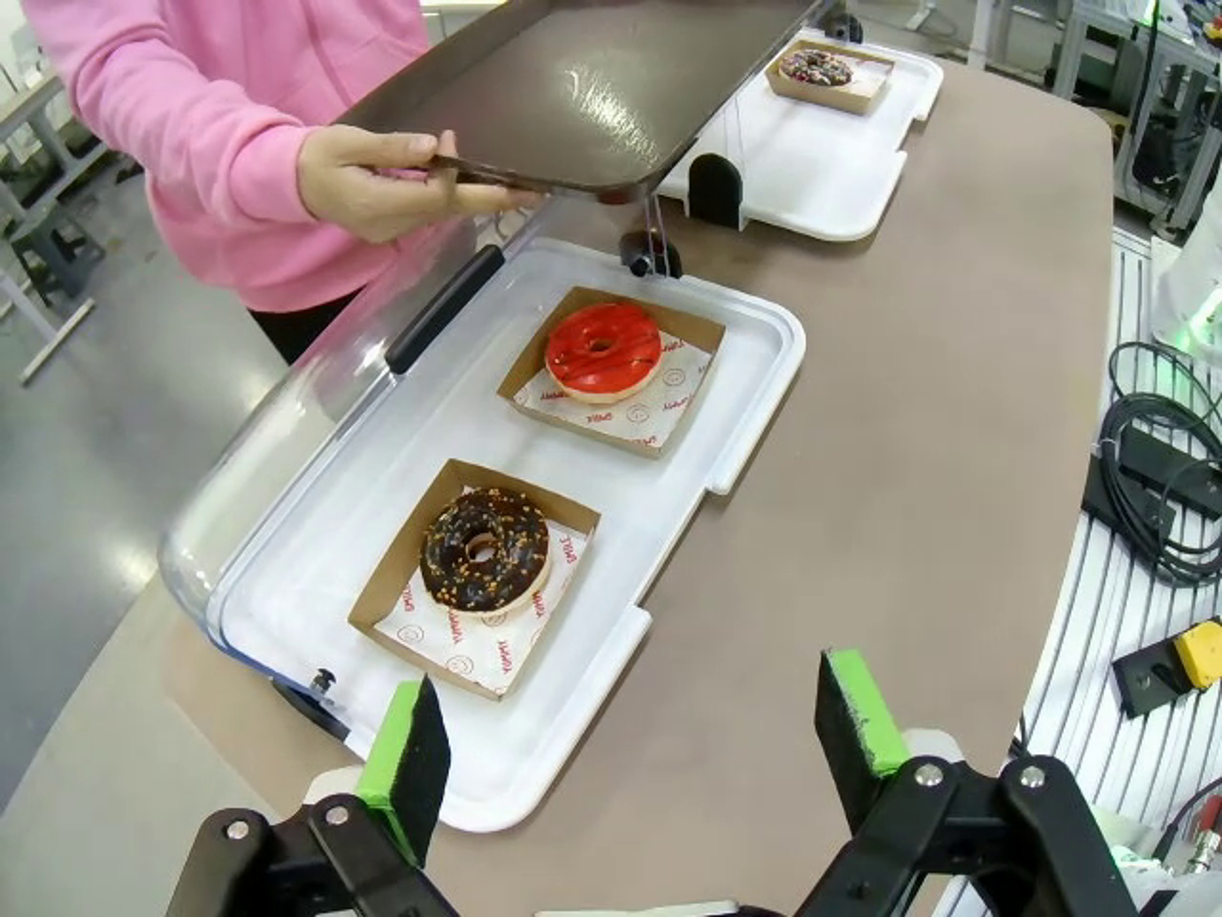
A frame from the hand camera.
Operator: Which direction, right or left, would you tug the white display tray near column 287, row 593 to get it nearer the middle of the image?
Robot: right
Operator: Which way should the white display tray near column 287, row 593 slide to reach the nearer side edge of the photo, right or left?
Robot: left
